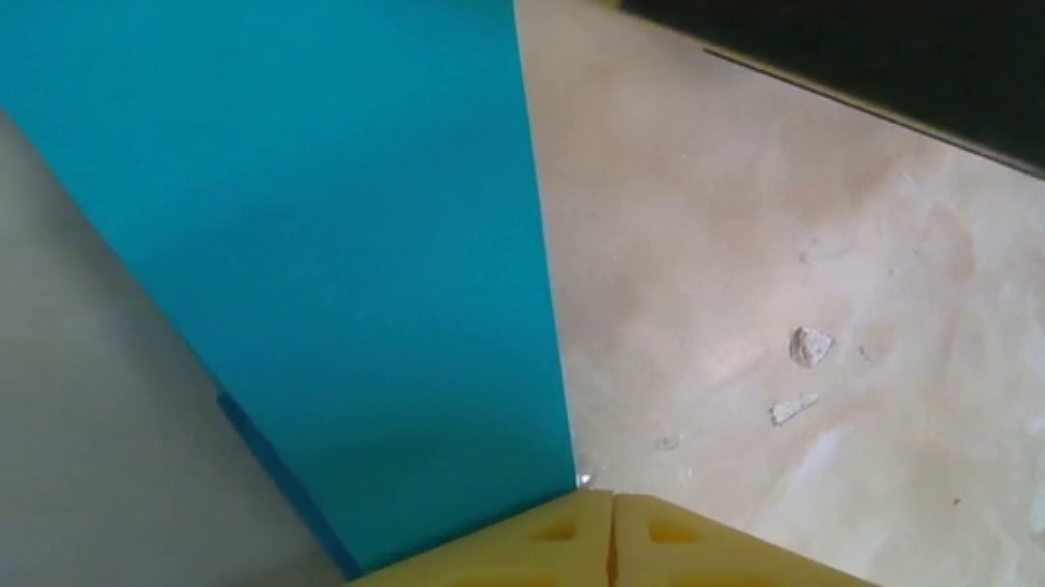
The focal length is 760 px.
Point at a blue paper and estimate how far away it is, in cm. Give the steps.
Pixel: (267, 83)
Edge pixels: (71, 193), (527, 133)
Size in pixels = √((527 - 71)² + (193 - 133)²) = 460 px
Actual size ≈ 4.5 cm
Depth = focal length · actual size / size in pixels = 760 · 4.5 / 460 = 7.4 cm
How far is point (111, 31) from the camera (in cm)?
6.5
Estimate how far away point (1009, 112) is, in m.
0.033
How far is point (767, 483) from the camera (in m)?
0.115
